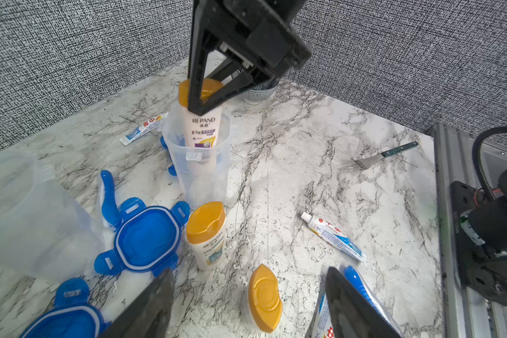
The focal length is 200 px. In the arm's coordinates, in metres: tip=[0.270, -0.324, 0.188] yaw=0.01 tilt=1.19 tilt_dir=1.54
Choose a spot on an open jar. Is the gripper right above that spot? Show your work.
Open jar: at (201, 171)
Spot straight below the gripper: (230, 318)
Error right in the image ≈ -0.041 m
Error up in the image ≈ 0.116 m
Image right, in the arm's axes = (cos(yaw), sin(yaw)) = (cos(0.01), sin(0.01)) = (1.000, 0.010)
Image up, in the arm's axes = (-sin(yaw), cos(yaw)) = (-0.010, 1.000)
Move = error right · image right + error up · image up = -0.041 · (1.000, 0.010) + 0.116 · (-0.010, 1.000) = (-0.042, 0.116) m
New position = tip + move = (0.270, -0.324) + (-0.042, 0.116) = (0.228, -0.208) m
Length of the move = √((-0.042)² + 0.116²) = 0.123 m
Lined up (within 0.02 m)? 0.123 ≥ 0.02, so no
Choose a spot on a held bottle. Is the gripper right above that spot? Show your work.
Held bottle: at (203, 128)
Spot straight below the gripper: (230, 318)
Error right in the image ≈ -0.039 m
Error up in the image ≈ 0.132 m
Image right, in the arm's axes = (cos(yaw), sin(yaw)) = (cos(0.01), sin(0.01)) = (1.000, 0.010)
Image up, in the arm's axes = (-sin(yaw), cos(yaw)) = (-0.010, 1.000)
Move = error right · image right + error up · image up = -0.039 · (1.000, 0.010) + 0.132 · (-0.010, 1.000) = (-0.040, 0.132) m
New position = tip + move = (0.270, -0.324) + (-0.040, 0.132) = (0.230, -0.192) m
Length of the move = √((-0.040)² + 0.132²) = 0.138 m
Lined up (within 0.02 m)? 0.138 ≥ 0.02, so no
